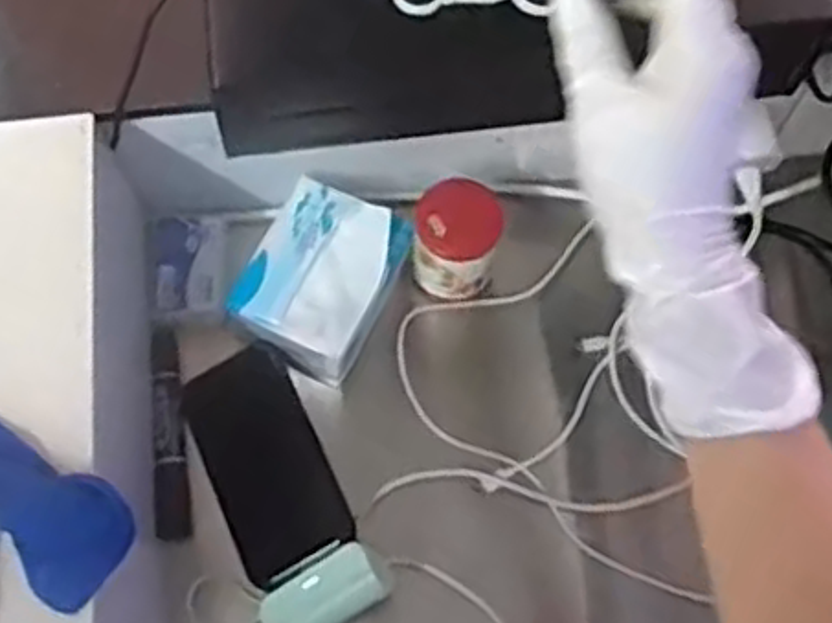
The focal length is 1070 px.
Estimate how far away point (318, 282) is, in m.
0.693
